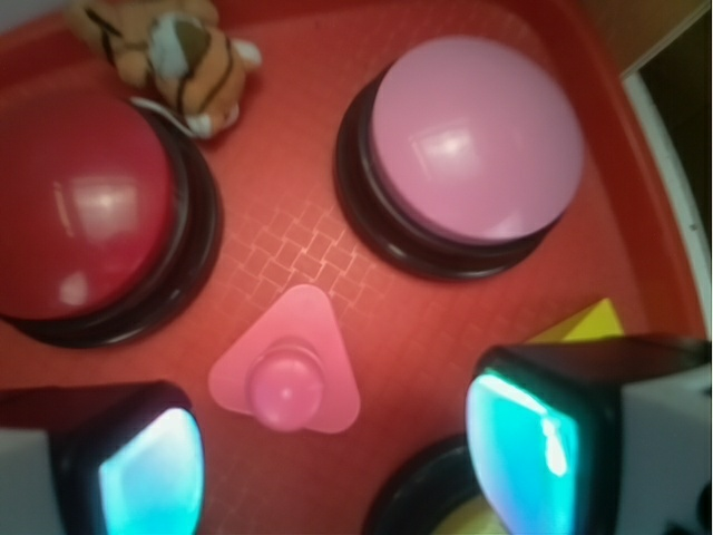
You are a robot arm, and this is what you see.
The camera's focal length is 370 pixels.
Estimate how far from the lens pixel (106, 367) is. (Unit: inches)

roughly 5 inches

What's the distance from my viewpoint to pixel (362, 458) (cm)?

roughly 13 centimetres

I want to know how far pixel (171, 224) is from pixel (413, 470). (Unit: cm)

roughly 11 centimetres

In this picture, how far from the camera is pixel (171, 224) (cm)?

roughly 11 centimetres

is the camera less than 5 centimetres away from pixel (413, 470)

no

